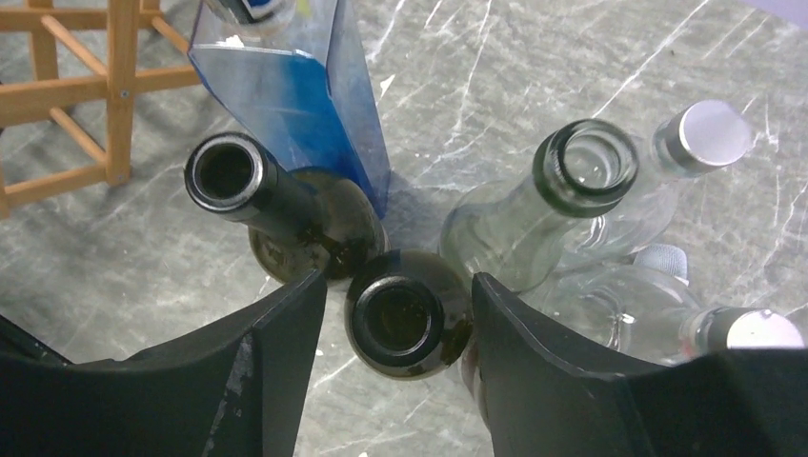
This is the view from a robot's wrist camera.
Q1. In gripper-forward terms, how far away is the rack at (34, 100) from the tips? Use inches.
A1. roughly 8.1 inches

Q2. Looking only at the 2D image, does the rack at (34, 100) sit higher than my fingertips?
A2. yes

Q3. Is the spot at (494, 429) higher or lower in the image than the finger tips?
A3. lower

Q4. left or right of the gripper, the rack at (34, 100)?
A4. left

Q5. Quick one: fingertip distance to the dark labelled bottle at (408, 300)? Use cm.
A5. roughly 1.9 centimeters

